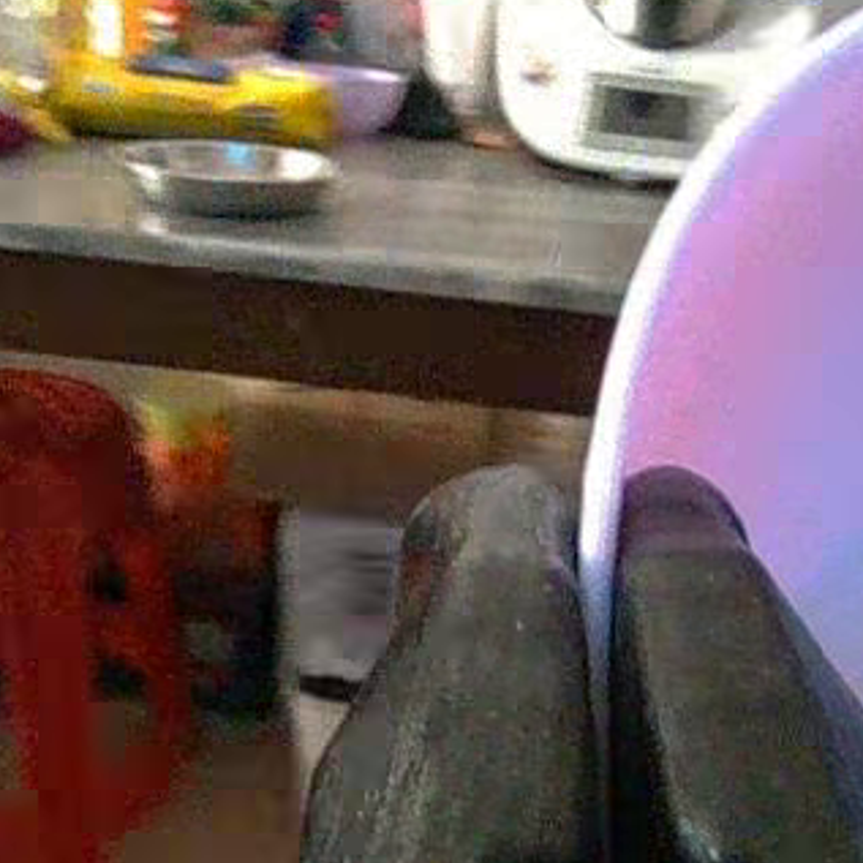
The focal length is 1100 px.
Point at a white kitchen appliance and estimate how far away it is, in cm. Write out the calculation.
Pixel: (657, 1)
Edge pixels: (499, 6), (815, 6)
Apparent size = 815 - 499 = 316 px
Real size: about 29.9 cm
Depth = focal length * real size / apparent size = 1100 * 29.9 / 316 = 104.1 cm
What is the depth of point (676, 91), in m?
1.027
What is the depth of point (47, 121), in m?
0.954
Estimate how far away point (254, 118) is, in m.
0.996
